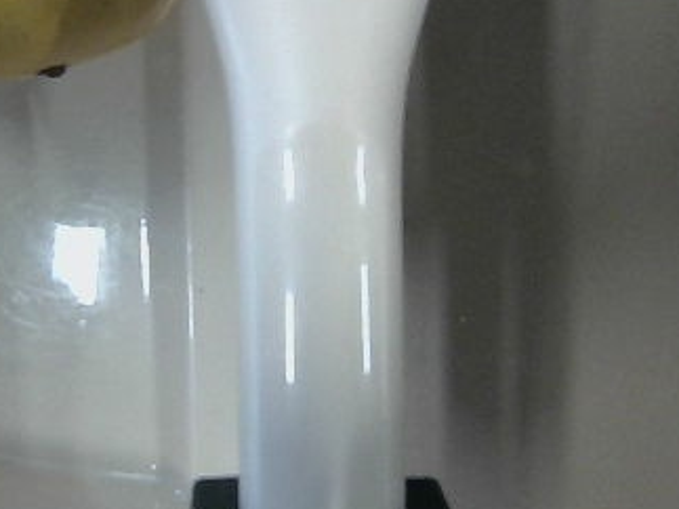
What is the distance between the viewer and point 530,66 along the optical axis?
204 mm

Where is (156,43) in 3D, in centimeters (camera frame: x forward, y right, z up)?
(20.5, -3.9, 4.5)

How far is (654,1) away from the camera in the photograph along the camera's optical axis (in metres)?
0.198

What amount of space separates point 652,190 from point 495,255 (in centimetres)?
3.5

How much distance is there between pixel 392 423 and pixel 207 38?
0.099 metres

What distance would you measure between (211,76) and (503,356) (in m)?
0.091

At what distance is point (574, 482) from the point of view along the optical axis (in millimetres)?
236

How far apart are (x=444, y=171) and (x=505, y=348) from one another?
44mm

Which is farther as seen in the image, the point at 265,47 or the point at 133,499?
the point at 133,499

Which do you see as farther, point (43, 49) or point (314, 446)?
point (43, 49)

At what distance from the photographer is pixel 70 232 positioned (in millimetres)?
224

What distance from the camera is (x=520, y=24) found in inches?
7.91

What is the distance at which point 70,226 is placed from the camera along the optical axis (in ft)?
0.732

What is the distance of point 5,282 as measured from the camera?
0.230 meters

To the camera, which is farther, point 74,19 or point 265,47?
point 74,19

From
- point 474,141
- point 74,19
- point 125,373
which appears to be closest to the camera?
point 74,19

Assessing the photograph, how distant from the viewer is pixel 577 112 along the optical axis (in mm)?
206

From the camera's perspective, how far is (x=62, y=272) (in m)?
0.227

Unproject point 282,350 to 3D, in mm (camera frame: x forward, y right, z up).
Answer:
(136, -8, -13)

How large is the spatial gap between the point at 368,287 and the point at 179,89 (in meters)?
0.091

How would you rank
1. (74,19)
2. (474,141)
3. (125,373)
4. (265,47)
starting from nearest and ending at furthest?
1. (265,47)
2. (74,19)
3. (474,141)
4. (125,373)

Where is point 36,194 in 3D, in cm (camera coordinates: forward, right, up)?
(22.1, -7.0, 1.4)

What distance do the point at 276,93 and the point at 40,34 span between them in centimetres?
5.1
